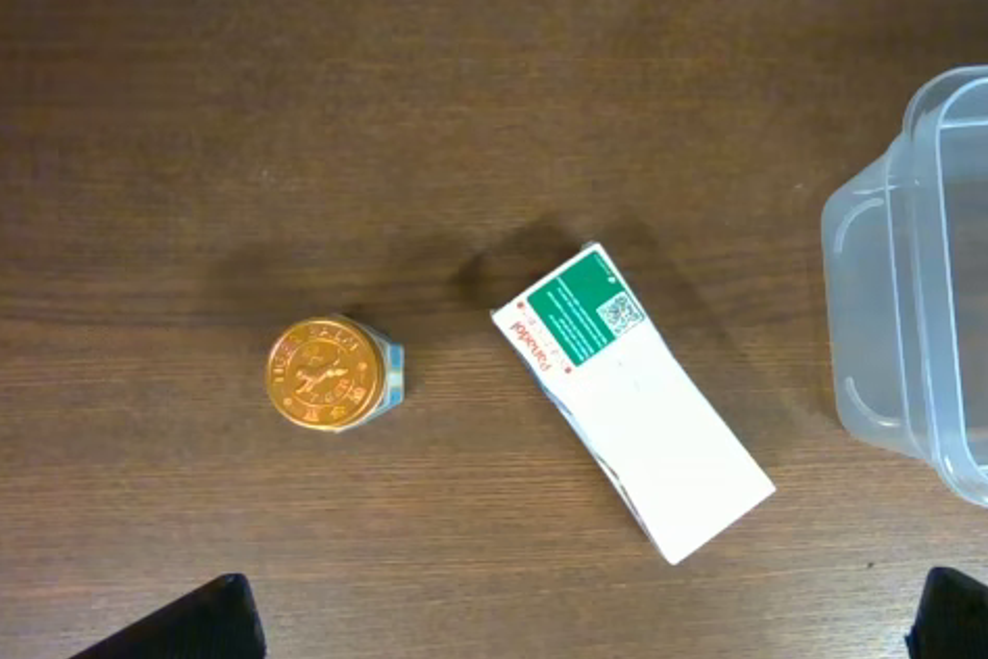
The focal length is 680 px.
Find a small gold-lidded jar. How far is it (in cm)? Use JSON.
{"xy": [334, 363], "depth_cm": 23.3}
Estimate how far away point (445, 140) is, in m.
0.290
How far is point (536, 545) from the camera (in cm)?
29.0
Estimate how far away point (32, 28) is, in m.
0.278
